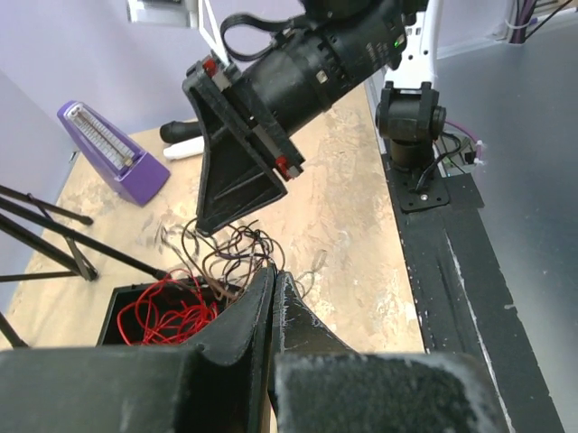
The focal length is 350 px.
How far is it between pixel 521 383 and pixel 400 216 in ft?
0.82

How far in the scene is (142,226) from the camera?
0.66 metres

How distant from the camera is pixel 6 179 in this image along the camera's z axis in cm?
71.7

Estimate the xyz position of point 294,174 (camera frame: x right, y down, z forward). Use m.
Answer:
(0.000, -0.032, 0.251)

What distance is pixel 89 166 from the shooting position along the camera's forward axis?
2.688 feet

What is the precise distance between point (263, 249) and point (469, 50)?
0.56 meters

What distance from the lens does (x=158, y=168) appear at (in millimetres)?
691

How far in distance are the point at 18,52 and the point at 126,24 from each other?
249mm

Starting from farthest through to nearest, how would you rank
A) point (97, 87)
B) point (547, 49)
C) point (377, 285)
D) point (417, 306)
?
point (97, 87) > point (547, 49) > point (377, 285) > point (417, 306)

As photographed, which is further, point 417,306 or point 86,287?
point 86,287

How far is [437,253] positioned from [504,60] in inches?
16.75

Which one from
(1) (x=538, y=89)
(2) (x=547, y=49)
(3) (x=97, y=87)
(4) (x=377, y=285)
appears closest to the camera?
(4) (x=377, y=285)

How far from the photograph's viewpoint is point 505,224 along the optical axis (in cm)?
47.0

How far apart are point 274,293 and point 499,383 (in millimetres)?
378

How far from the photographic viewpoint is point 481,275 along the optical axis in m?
0.44

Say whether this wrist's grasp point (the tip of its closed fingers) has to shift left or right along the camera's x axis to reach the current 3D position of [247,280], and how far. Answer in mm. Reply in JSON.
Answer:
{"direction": "left", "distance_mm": 62}

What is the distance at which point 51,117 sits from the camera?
2.768ft

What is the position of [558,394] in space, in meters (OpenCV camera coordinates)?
(0.269, 0.179, 0.356)

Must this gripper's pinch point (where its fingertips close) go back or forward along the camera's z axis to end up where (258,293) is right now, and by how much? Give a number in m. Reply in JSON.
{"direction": "back", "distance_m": 0.037}

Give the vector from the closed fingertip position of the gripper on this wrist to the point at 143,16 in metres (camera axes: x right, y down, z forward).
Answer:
(-0.079, -0.141, 0.051)

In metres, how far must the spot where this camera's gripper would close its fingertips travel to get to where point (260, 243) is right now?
0.41

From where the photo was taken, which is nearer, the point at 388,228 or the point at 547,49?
the point at 388,228

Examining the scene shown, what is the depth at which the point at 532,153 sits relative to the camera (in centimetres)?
51.8

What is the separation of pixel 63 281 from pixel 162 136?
34.3 centimetres

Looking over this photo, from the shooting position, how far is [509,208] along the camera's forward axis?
0.48 m

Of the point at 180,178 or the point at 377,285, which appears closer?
the point at 377,285

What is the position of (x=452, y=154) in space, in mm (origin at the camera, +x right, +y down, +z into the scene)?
(250, -102, 553)
